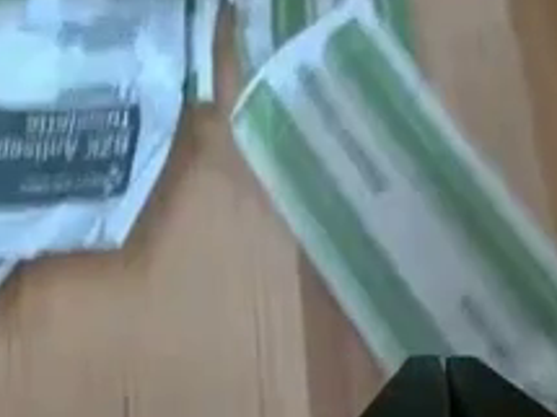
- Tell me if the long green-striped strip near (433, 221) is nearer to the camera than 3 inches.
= No
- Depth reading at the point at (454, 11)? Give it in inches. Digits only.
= 6.1
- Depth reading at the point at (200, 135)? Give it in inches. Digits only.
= 6.3
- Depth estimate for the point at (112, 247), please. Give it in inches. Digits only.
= 6.1
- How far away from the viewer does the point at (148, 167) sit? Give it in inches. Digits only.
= 6.2
